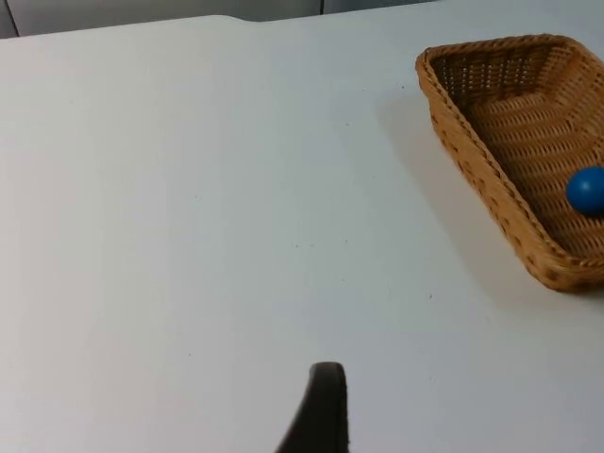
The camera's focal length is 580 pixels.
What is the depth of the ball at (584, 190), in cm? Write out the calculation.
Actual size ≈ 4.2 cm
Endpoints: (584, 168), (584, 214)
Apparent size = 214 - 168 = 46 px
Depth = focal length · actual size / apparent size = 580 · 4.2 / 46 = 53.0 cm
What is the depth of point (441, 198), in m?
0.56
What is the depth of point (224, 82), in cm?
66.6
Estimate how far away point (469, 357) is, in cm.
44.9
